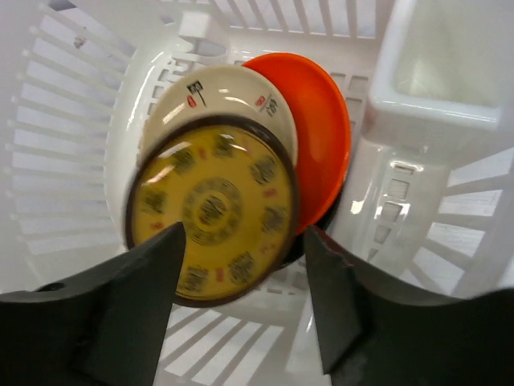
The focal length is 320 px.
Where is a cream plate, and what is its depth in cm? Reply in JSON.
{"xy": [229, 92], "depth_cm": 26.2}
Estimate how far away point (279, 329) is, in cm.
27.7
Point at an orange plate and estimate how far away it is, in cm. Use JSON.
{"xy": [325, 137], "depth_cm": 23.1}
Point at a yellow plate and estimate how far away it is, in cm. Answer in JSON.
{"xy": [213, 212], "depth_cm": 23.1}
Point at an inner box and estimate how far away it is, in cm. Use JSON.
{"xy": [434, 80], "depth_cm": 26.2}
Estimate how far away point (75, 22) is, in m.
0.310
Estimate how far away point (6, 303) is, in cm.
4.4
